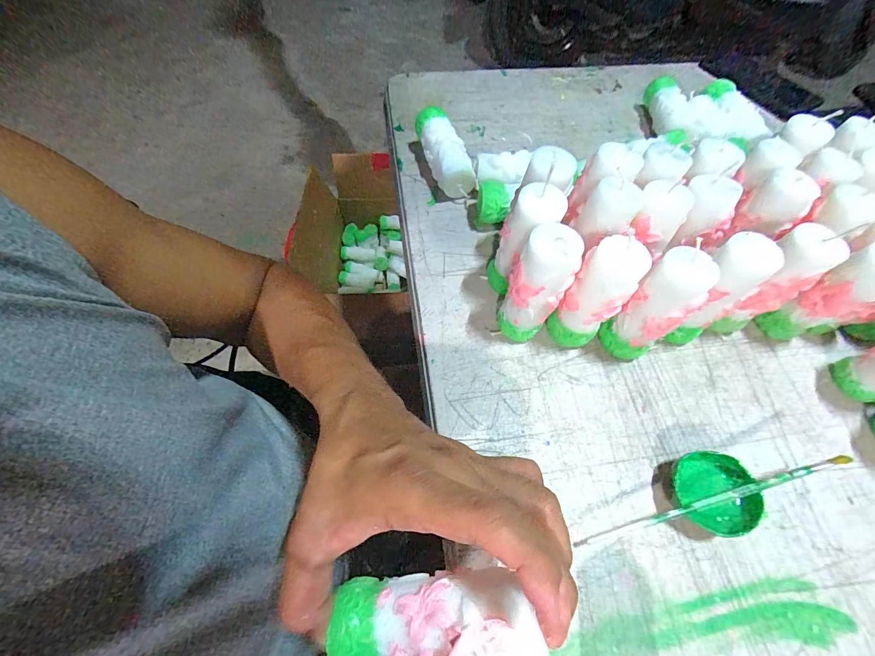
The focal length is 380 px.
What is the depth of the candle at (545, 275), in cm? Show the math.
Edge pixels: (568, 225), (508, 338)
Actual size ≈ 10.1 cm
Size in pixels = √((568 - 508)² + (338 - 225)²) = 128 px
Depth = focal length · actual size / size in pixels = 380 · 10.1 / 128 = 30.0 cm
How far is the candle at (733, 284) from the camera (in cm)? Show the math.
Edge pixels: (663, 340), (775, 242)
Actual size ≈ 12.0 cm
Size in pixels = √((775 - 663)² + (340 - 242)²) = 149 px
Depth = focal length · actual size / size in pixels = 380 · 12.0 / 149 = 30.6 cm
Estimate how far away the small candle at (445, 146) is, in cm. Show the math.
Edge pixels: (425, 107), (465, 197)
Actual size ≈ 11.0 cm
Size in pixels = √((465 - 425)² + (197 - 107)²) = 98 px
Depth = focal length · actual size / size in pixels = 380 · 11.0 / 98 = 42.7 cm
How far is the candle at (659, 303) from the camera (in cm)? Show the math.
Edge pixels: (608, 352), (708, 253)
Actual size ≈ 11.0 cm
Size in pixels = √((708 - 608)² + (352 - 253)²) = 141 px
Depth = focal length · actual size / size in pixels = 380 · 11.0 / 141 = 29.6 cm
